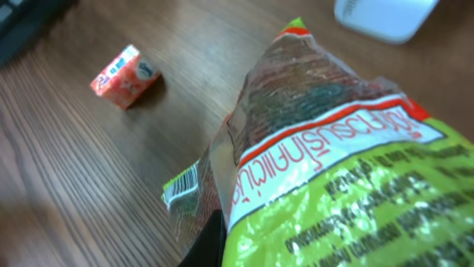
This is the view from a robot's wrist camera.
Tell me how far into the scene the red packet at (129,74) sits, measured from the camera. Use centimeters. 30
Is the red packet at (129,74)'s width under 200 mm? Yes.
